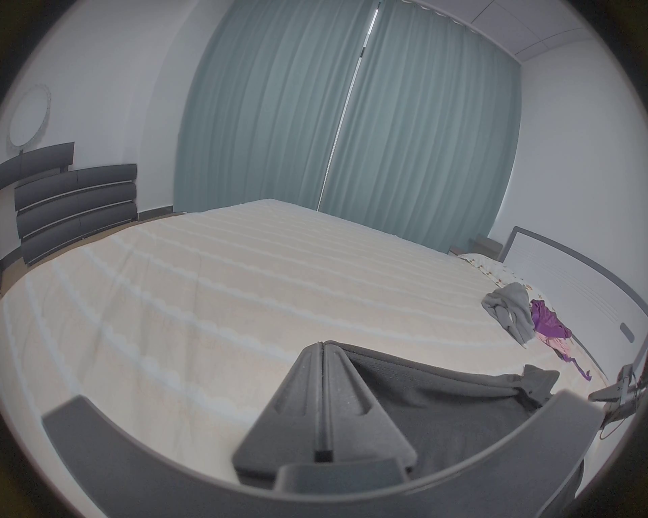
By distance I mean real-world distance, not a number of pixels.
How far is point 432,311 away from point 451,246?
58.00 inches

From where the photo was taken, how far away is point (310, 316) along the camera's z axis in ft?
0.81

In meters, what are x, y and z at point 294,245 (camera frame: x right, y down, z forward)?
(-0.082, -0.037, 0.482)

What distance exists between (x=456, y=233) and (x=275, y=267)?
67.20 inches

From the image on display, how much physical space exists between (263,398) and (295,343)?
0.08 m

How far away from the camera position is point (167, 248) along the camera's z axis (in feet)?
0.94

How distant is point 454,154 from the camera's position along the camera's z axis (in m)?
1.12

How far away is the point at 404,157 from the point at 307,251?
1.28m

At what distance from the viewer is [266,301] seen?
25.0 cm

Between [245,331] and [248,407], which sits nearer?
[248,407]

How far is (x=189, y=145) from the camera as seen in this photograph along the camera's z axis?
129.5 cm

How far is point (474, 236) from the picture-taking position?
4.475ft

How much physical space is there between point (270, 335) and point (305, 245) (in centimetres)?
33.6

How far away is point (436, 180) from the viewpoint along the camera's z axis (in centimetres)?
123.4

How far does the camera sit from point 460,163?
1141 mm

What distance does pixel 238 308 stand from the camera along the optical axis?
0.22 metres

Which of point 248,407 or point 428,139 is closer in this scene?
point 248,407

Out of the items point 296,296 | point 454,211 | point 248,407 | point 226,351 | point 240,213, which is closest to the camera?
point 248,407

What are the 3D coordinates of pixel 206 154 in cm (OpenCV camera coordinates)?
(-111.9, -99.6, 132.5)

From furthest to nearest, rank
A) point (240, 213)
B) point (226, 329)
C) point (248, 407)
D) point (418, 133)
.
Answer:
point (418, 133)
point (240, 213)
point (226, 329)
point (248, 407)

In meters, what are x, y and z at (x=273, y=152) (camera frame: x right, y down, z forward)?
(-0.416, -0.880, 1.284)

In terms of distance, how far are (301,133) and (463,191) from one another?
1.47 m

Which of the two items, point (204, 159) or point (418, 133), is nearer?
point (418, 133)
